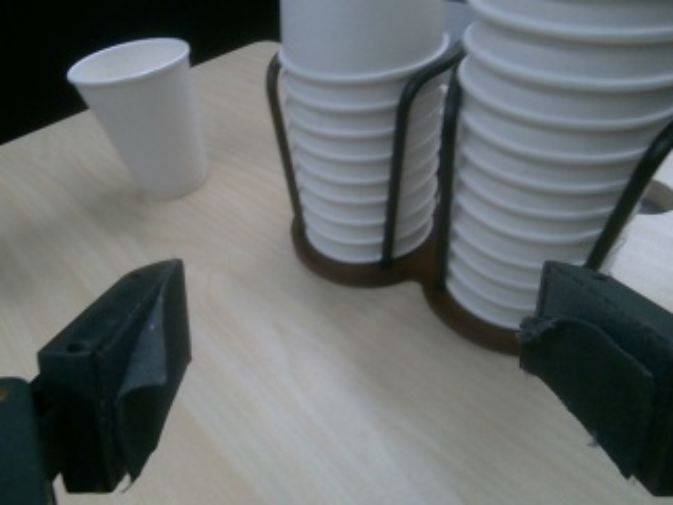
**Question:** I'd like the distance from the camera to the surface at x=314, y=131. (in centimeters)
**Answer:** Maybe 23.7 centimeters.

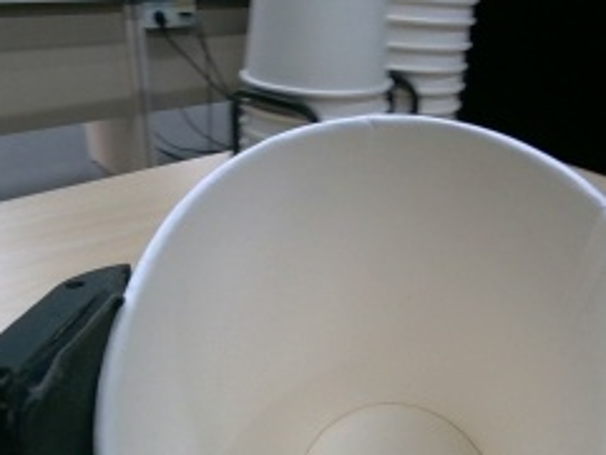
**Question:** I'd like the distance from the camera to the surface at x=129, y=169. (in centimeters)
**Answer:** Maybe 198.4 centimeters.

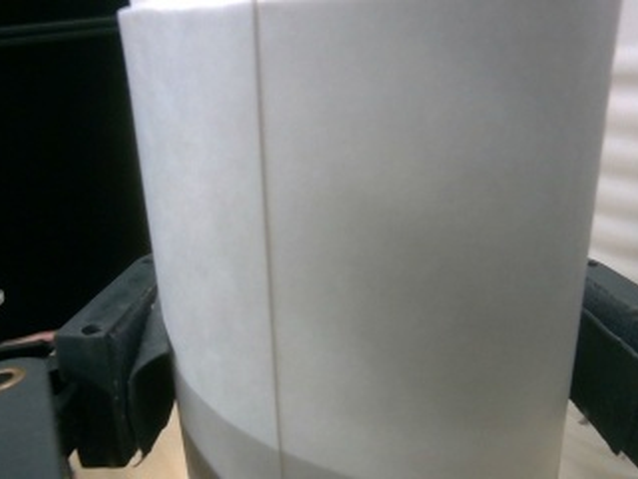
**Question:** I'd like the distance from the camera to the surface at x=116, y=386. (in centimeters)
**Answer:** Maybe 6.7 centimeters.

